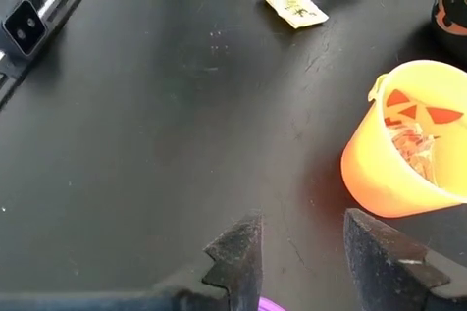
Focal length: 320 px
1. Suppose an object were set at the exact midpoint of the orange pumpkin-faced cup at (428, 94) and the yellow candy wrapper at (302, 16). Would it show up right of the orange pumpkin-faced cup at (428, 94) in the image?
no
2. Does nudging the orange pumpkin-faced cup at (428, 94) on its right side, as the camera sees it, move it closer or farther, relative to the yellow candy wrapper at (302, 16)?
closer
3. In a NumPy image array indexed as img[row, col] with row 0 at the top, is the row index of the orange pumpkin-faced cup at (428, 94) larger than that of the yellow candy wrapper at (302, 16)?
yes
